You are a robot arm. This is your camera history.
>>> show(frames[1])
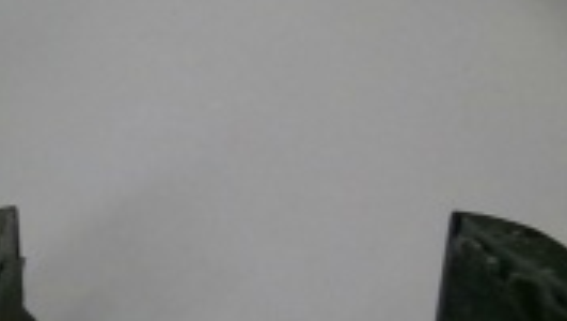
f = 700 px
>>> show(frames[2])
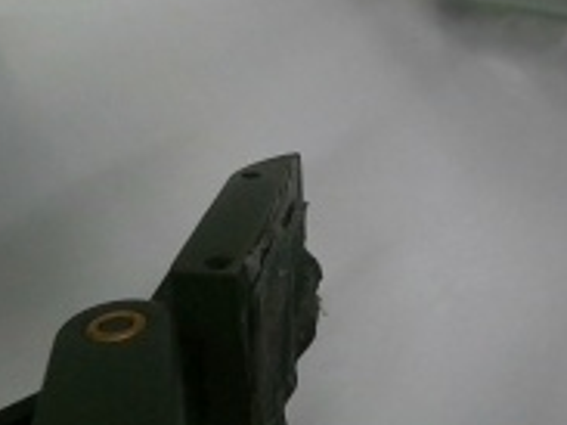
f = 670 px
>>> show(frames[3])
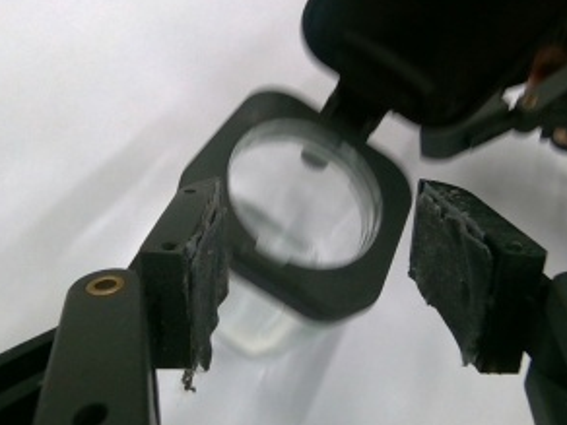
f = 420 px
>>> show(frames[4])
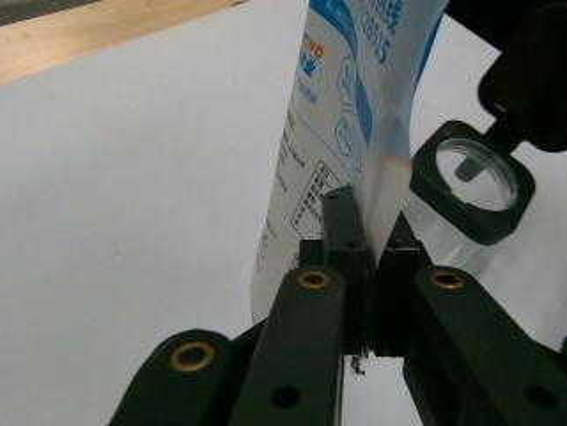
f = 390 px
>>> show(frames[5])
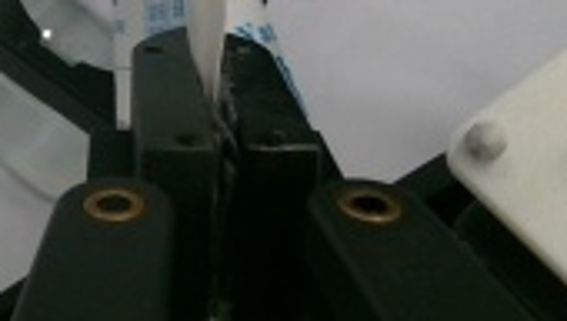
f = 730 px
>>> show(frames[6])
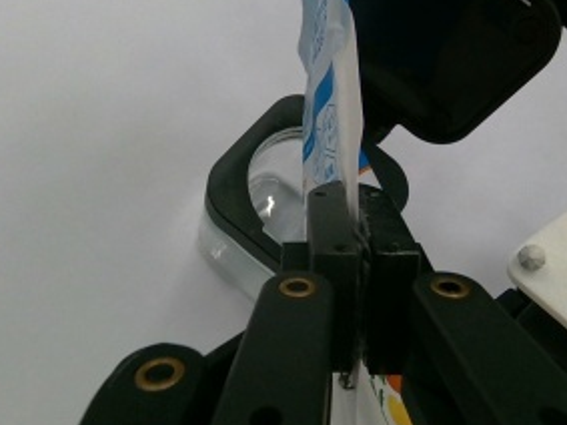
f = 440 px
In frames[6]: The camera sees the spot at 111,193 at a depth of 0.244 metres.
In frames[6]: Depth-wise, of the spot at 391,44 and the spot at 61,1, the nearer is the spot at 391,44.
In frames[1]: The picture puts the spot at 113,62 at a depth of 0.175 metres.
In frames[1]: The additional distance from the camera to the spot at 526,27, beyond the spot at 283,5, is 0.057 metres.
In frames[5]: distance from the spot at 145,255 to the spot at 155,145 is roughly 0.018 metres
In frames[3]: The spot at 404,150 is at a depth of 0.296 metres.
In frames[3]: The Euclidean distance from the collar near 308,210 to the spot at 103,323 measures 0.185 metres.
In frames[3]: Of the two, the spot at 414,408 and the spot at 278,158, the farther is the spot at 278,158.
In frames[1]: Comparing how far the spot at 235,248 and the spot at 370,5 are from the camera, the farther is the spot at 370,5.
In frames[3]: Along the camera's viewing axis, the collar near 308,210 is 0.242 metres out.
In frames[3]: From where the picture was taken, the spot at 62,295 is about 0.176 metres away.
